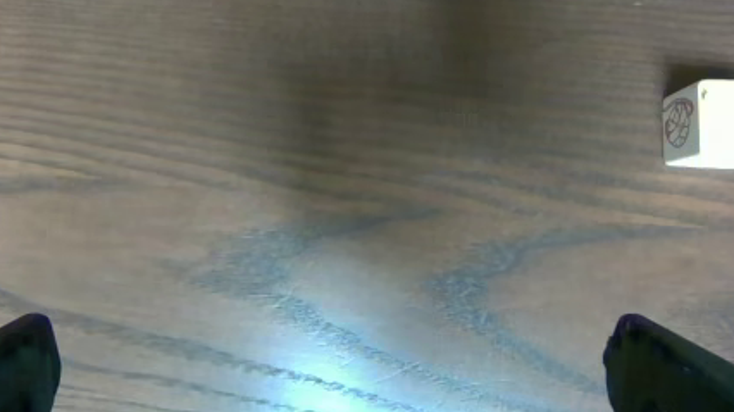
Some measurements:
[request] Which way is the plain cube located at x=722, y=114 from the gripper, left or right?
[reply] Right.
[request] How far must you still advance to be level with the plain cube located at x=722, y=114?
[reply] 12.2 cm.
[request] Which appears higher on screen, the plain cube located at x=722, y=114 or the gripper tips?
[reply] The plain cube located at x=722, y=114.
